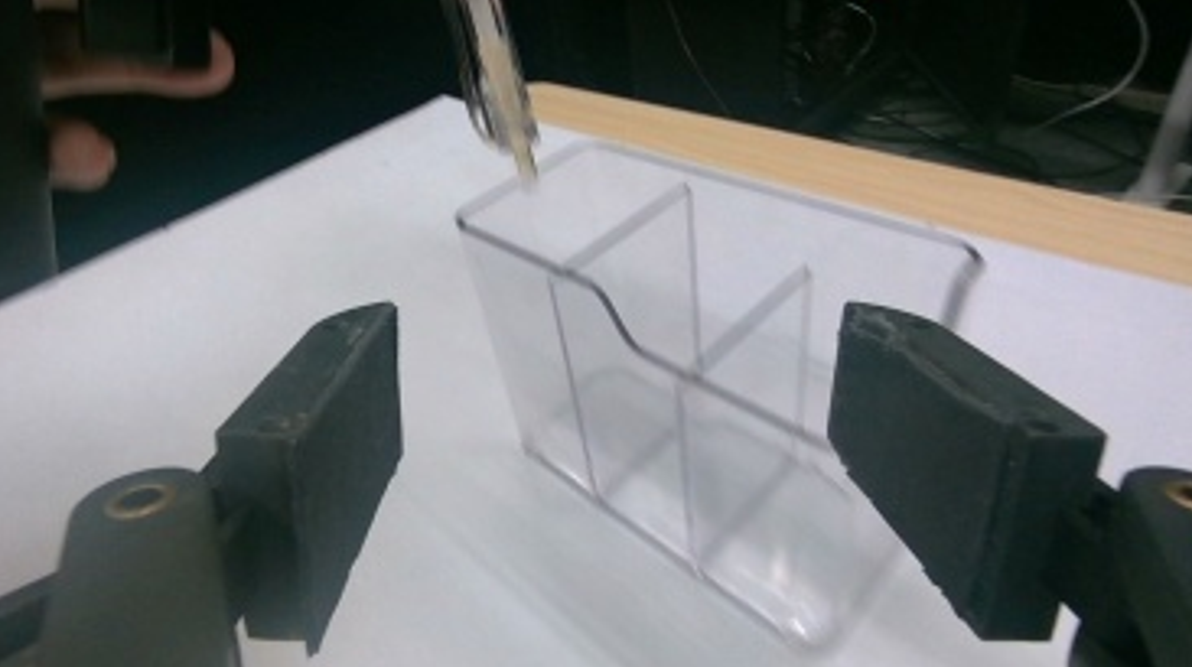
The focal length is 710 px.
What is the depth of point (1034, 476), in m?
0.07
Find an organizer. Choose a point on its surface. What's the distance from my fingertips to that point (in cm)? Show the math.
Where the fingertips would meet: pixel (608, 349), depth ≈ 11.2 cm
Organizer: pixel (666, 274), depth ≈ 23.0 cm
Forward = object depth − fingertip depth = 23.0 − 11.2 = 11.8 cm
Right of the fingertips ≈ 2.8 cm
Down from the fingertips ≈ -1.7 cm
Straight-line distance = √(forward² + right² + down²) = √(11.8² + 2.8² + (-1.7)²) = 12.2 cm
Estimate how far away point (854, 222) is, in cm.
17.9
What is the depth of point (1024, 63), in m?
1.79
